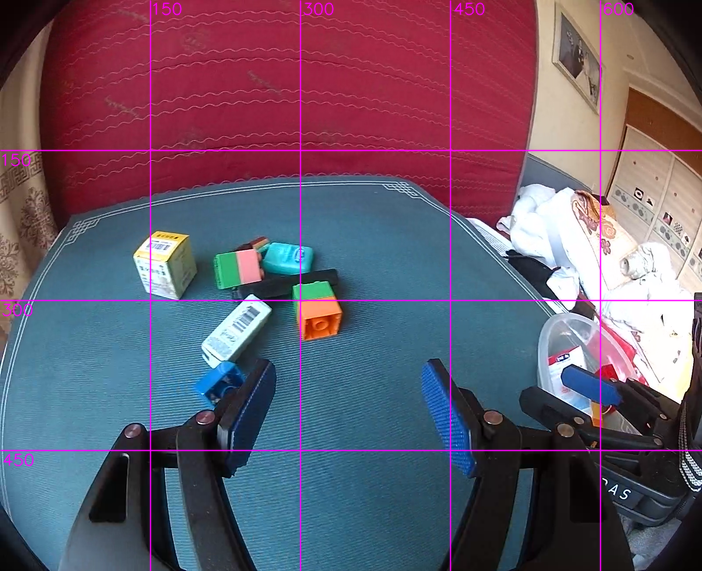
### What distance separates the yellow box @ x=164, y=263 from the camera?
197 mm

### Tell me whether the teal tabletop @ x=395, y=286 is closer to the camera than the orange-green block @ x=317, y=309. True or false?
false

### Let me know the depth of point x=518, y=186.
986 mm

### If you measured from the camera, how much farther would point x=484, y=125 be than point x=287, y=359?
494 mm

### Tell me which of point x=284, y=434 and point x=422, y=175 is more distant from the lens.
point x=422, y=175

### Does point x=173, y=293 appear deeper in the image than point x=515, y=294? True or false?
false

